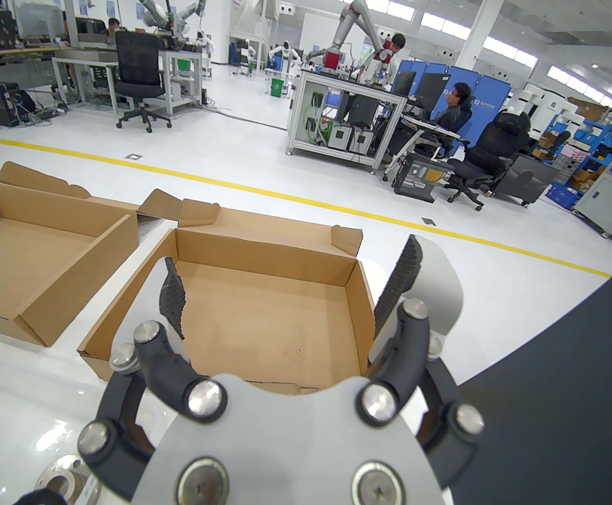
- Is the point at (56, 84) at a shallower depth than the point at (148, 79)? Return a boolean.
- False
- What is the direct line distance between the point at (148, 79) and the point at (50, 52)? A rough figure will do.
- Around 1.5 metres
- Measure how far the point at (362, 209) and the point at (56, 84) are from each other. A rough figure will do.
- Around 4.7 metres
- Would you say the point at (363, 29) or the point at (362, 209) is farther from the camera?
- The point at (363, 29)
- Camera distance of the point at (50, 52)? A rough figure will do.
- Around 2.6 metres
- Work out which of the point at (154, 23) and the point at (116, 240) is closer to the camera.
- The point at (116, 240)
